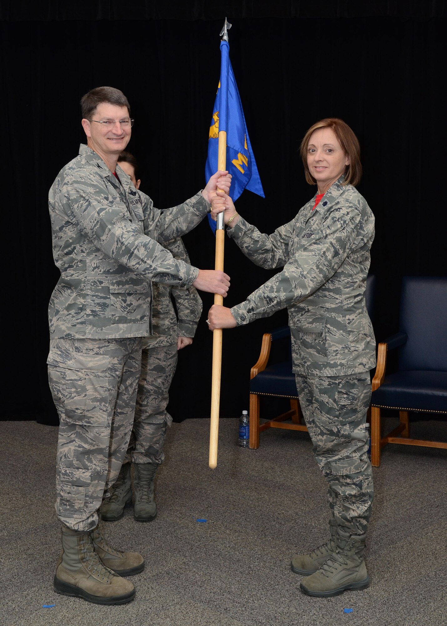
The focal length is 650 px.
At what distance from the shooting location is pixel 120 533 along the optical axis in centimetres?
287

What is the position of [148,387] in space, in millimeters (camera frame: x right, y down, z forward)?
(-360, 357, 3111)

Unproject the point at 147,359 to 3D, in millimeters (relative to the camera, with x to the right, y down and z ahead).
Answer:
(-367, 226, 3125)

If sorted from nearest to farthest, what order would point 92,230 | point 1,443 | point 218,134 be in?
point 92,230 < point 218,134 < point 1,443

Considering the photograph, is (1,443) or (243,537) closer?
(243,537)

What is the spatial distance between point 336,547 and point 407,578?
12.4 inches

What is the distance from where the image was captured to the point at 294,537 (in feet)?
9.26

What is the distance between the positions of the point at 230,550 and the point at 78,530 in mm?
712

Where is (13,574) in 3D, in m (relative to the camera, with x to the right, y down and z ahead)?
(-0.81, 1.02, 2.51)

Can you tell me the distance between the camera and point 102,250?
2.24 metres

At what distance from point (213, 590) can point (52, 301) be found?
122 cm

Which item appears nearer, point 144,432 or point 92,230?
point 92,230

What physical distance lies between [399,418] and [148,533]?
7.33 ft

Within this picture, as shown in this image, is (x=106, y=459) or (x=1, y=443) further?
(x=1, y=443)

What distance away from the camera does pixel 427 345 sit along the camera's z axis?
4242mm

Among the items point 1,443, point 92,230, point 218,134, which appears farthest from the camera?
point 1,443

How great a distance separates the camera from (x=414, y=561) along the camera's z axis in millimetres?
2613

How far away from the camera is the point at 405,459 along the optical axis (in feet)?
12.7

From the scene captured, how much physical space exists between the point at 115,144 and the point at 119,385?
2.92 feet

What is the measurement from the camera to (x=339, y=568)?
2.38 m

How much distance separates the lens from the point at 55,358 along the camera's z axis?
2.30m

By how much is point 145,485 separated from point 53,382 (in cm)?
99

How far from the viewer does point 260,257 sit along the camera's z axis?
271cm
